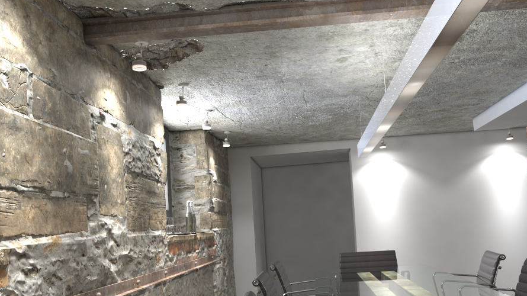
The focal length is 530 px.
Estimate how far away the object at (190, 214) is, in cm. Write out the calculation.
Edges: (190, 200), (191, 232)
Actual size ≈ 29.8 cm
Size in the image = √((191 − 190)² + (232 − 200)²) = 32 px
Depth = focal length × actual size / size in the image = 530 × 29.8 / 32 = 493.6 cm
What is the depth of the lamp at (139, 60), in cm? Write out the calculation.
Edges: (140, 41), (139, 71)
Actual size ≈ 16.6 cm
Size in the image = √((140 − 139)² + (71 − 41)²) = 30 px
Depth = focal length × actual size / size in the image = 530 × 16.6 / 30 = 293.3 cm
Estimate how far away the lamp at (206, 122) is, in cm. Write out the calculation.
Edges: (208, 109), (206, 130)
Actual size ≈ 19.1 cm
Size in the image = √((208 − 206)² + (130 − 109)²) = 21 px
Depth = focal length × actual size / size in the image = 530 × 19.1 / 21 = 482.0 cm
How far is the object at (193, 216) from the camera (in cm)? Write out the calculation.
Edges: (192, 201), (193, 232)
Actual size ≈ 28.8 cm
Size in the image = √((193 − 192)² + (232 − 201)²) = 31 px
Depth = focal length × actual size / size in the image = 530 × 28.8 / 31 = 492.4 cm
